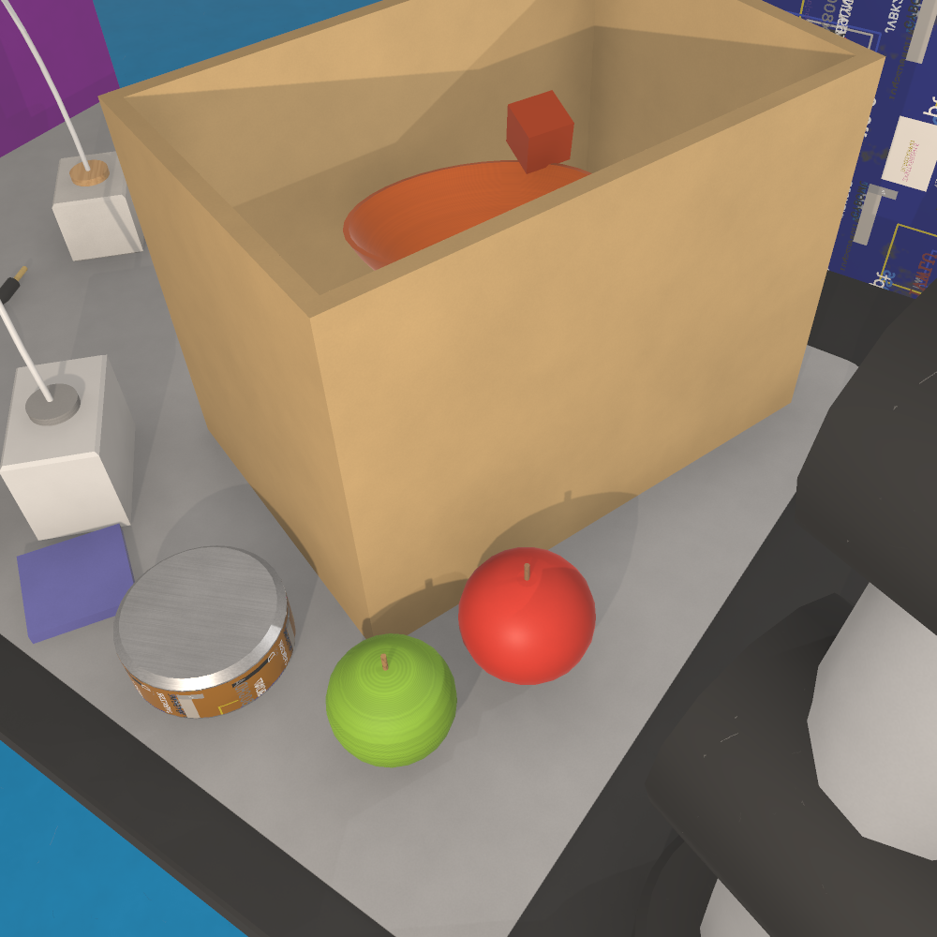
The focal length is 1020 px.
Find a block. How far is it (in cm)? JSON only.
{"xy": [539, 131], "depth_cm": 53.9}
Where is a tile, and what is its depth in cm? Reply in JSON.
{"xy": [74, 582], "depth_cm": 54.7}
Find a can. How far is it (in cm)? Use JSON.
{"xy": [205, 632], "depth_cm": 49.0}
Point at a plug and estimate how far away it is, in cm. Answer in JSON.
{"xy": [11, 286], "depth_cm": 72.4}
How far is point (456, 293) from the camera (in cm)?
39.1
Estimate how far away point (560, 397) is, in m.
0.48
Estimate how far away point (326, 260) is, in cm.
59.4
